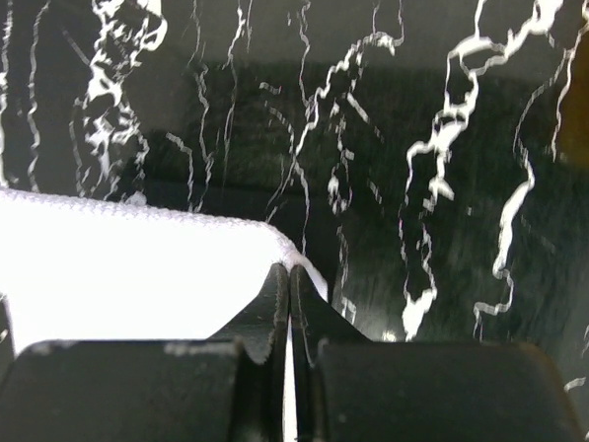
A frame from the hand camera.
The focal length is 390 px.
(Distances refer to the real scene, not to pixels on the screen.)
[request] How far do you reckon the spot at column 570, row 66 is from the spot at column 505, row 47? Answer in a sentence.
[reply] The real-world distance between the spot at column 570, row 66 and the spot at column 505, row 47 is approximately 3.0 cm.
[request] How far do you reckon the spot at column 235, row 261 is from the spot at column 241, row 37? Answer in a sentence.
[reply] The real-world distance between the spot at column 235, row 261 and the spot at column 241, row 37 is approximately 14.2 cm.
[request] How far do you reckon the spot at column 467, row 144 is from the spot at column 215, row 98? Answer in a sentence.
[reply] The real-world distance between the spot at column 467, row 144 and the spot at column 215, row 98 is approximately 14.6 cm.
